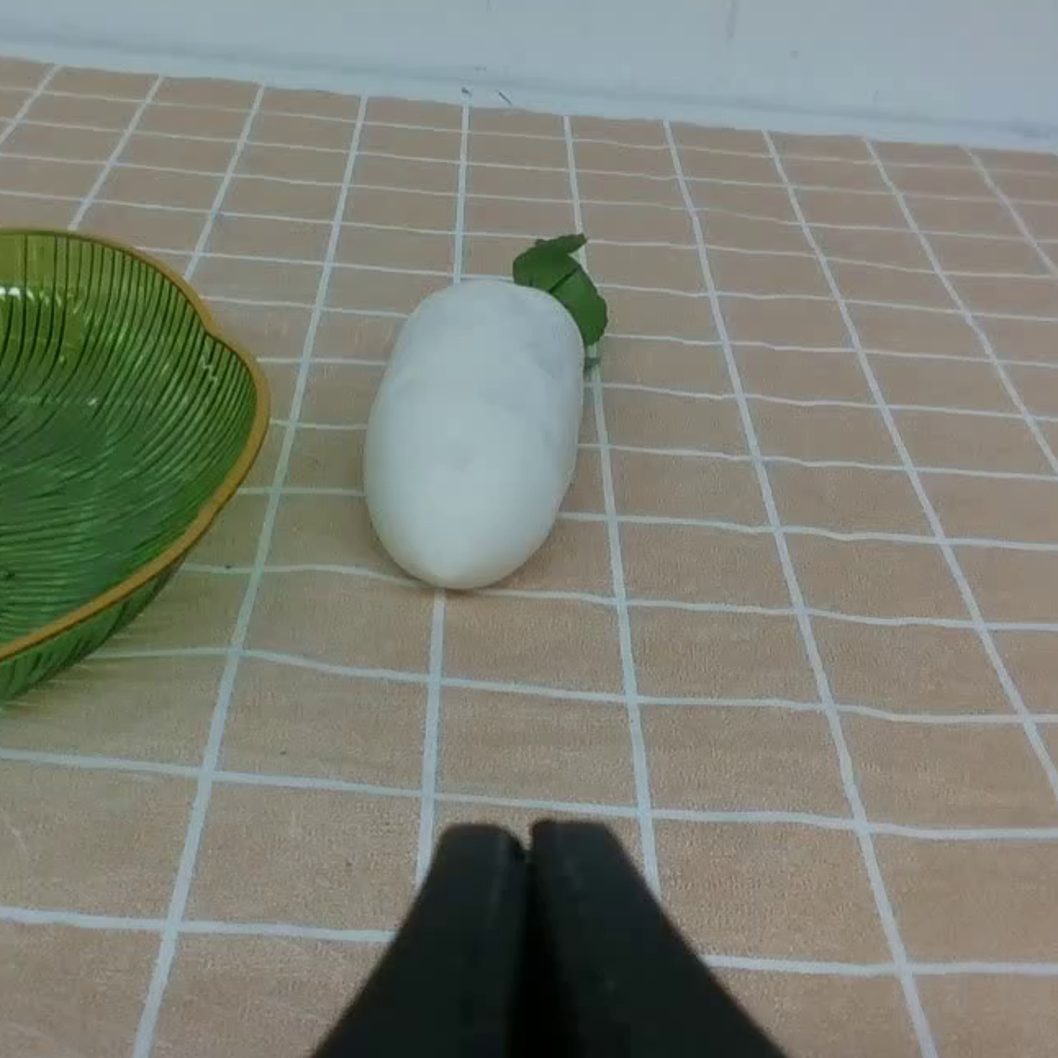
Operator: I'm wondering whether the radish is less wide than 7 centimetres. Reply YES or NO.
Robot: YES.
